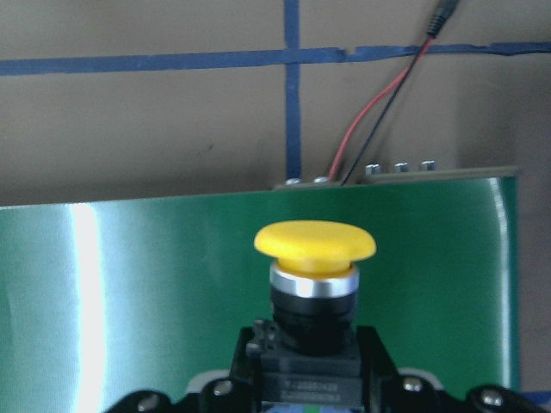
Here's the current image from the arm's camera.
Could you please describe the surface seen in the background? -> It is a plain greyish-brown surface marked with crossing strips of blue tape.
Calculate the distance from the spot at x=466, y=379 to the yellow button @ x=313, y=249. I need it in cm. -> 13.4 centimeters
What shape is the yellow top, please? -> Rounded, like a mushroom cap
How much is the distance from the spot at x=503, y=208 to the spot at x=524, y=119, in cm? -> 10.4 centimeters
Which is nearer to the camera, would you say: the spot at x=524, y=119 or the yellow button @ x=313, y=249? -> The yellow button @ x=313, y=249
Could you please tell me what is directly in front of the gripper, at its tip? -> A yellow-topped piece with a silver and black base
